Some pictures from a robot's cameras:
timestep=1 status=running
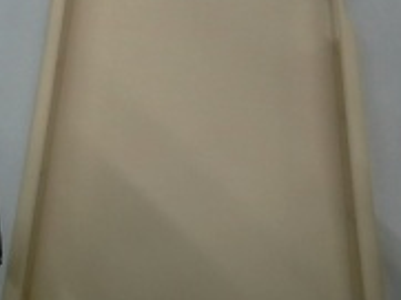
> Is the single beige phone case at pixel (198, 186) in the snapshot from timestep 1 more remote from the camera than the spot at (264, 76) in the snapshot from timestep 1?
no
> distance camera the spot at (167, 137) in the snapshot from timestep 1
11.3 centimeters
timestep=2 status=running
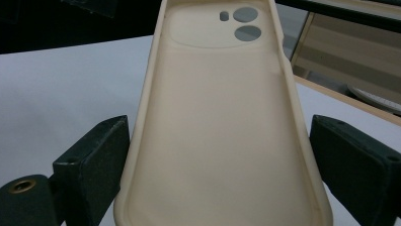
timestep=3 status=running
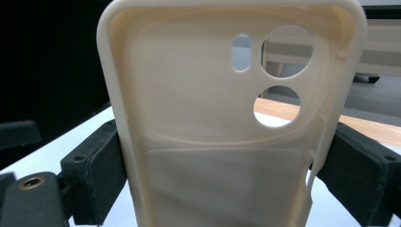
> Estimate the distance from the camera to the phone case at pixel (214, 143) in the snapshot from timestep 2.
9.6 centimeters
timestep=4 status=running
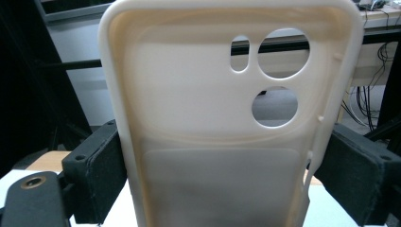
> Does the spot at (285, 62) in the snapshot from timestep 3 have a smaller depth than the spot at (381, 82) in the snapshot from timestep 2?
no
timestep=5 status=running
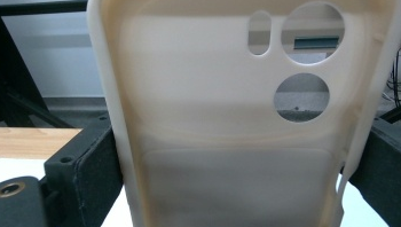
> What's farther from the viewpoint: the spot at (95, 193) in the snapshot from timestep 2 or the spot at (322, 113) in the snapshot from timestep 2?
the spot at (322, 113) in the snapshot from timestep 2
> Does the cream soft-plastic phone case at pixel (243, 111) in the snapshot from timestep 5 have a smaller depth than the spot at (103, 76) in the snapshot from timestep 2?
yes
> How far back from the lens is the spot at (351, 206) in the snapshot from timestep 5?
27.5 centimeters
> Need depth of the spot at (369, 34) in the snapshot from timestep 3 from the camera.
108.3 centimeters
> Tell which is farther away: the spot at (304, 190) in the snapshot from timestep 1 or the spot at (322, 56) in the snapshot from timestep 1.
the spot at (322, 56) in the snapshot from timestep 1
